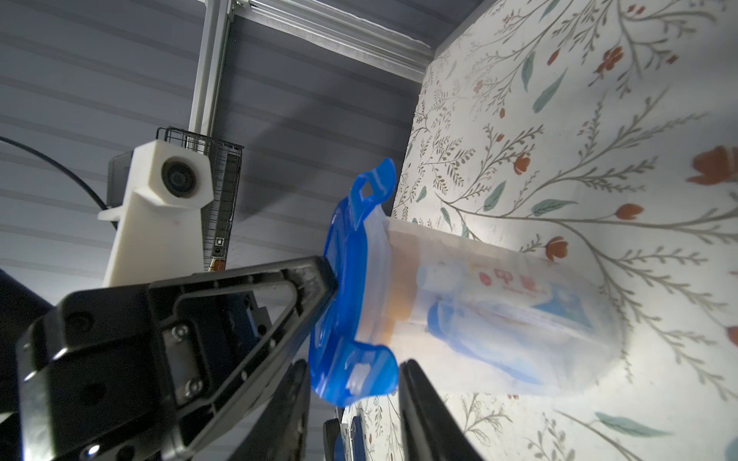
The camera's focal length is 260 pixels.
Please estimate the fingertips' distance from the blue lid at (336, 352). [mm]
12
